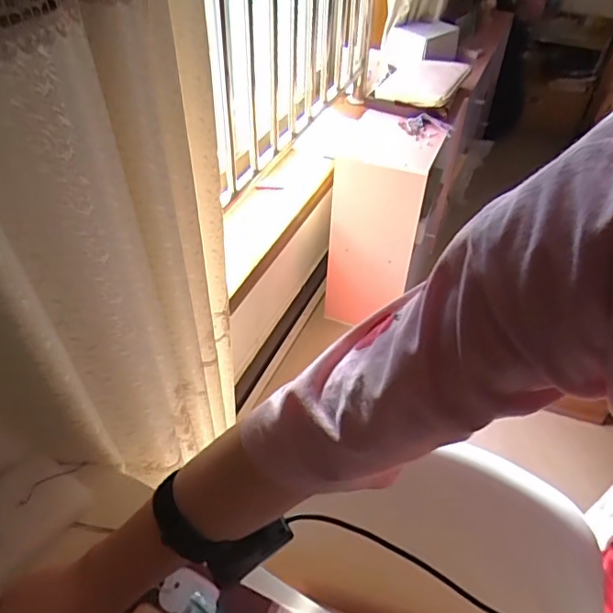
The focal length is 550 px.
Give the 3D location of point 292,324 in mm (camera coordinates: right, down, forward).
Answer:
(-45, 57, 1736)

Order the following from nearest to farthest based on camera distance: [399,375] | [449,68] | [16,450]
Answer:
[399,375] → [16,450] → [449,68]

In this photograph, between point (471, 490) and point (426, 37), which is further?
point (426, 37)

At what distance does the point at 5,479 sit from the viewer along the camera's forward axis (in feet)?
1.700

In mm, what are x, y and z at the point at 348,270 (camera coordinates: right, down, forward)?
(125, -108, 1639)

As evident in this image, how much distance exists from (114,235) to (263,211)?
1.132 metres

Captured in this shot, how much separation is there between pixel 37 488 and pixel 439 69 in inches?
62.73

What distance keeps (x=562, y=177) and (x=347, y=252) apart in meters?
1.384

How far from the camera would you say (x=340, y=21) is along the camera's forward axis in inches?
64.03

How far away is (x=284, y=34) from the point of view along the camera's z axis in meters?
1.328

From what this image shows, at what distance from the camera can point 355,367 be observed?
1.026 ft

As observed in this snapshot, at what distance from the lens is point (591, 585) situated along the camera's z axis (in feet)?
1.588

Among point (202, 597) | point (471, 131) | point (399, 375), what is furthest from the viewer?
point (471, 131)

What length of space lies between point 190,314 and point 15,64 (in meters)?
0.361

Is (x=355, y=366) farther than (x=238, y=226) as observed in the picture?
No

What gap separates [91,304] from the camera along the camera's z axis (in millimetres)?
456

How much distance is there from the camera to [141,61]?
1.502 feet

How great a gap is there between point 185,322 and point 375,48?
158.9 centimetres

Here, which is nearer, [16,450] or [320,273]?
[16,450]

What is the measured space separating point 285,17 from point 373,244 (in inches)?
24.63

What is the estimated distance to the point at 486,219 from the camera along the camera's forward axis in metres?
0.252

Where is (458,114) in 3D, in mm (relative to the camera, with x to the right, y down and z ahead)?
(430, -544, 1554)

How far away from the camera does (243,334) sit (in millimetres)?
1466
